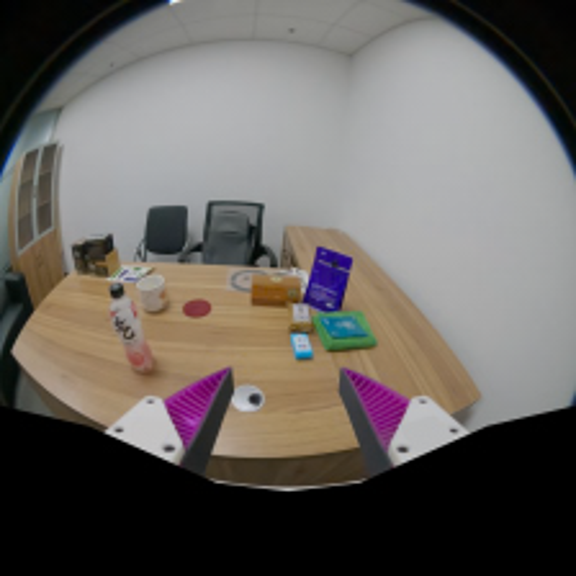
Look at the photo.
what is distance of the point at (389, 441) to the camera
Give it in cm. It's about 6.9 centimeters away.
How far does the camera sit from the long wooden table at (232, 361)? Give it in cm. Around 49.2 centimeters.
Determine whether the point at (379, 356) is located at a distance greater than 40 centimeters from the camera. Yes.
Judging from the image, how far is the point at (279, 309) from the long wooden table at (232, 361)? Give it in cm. That's roughly 24.8 centimeters.
